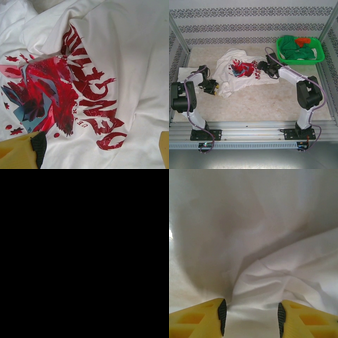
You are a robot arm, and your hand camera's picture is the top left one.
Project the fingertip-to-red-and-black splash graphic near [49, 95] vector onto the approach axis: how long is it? 0.137 m
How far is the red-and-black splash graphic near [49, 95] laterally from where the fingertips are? left by 0.089 m
